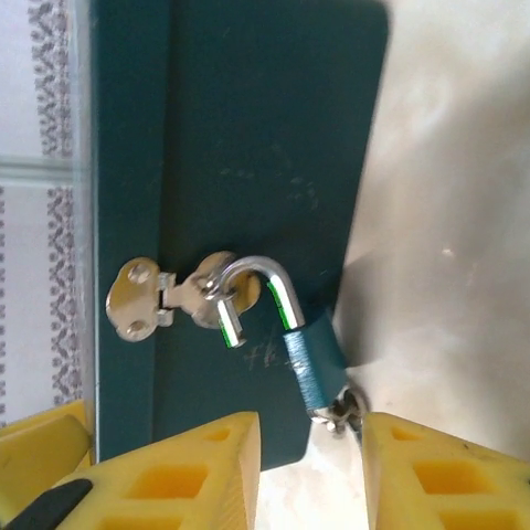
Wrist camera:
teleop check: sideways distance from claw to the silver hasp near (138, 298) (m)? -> 0.044 m left to line up with the silver hasp near (138, 298).
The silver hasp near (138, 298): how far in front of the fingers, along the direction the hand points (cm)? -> 2.8 cm.
